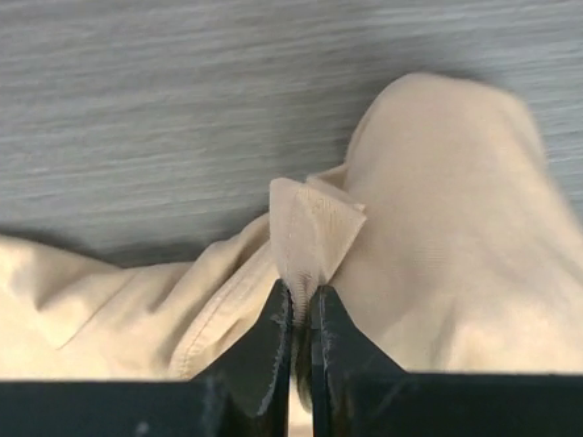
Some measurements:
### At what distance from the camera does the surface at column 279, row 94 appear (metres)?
0.230 meters.

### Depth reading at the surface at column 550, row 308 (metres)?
0.172 meters.

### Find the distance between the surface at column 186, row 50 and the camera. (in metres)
0.228 meters.

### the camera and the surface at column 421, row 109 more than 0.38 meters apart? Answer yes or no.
No.

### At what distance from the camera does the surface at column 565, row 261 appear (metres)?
0.181 meters.

